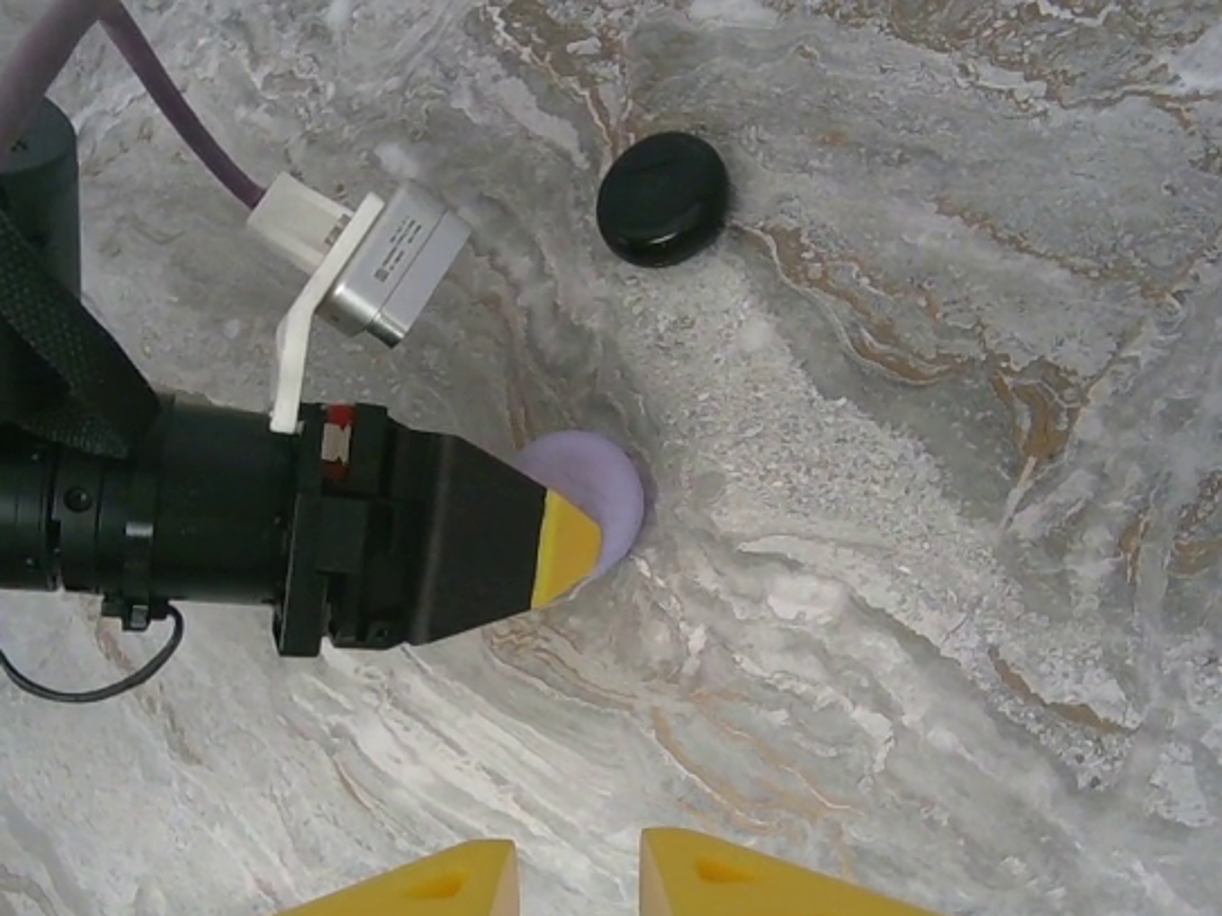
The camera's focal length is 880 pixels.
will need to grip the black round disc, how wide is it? Close to 1.9 inches.
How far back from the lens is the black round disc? Maybe 12.1 inches.
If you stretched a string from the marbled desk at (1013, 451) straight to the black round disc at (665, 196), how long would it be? approx 5.7 inches
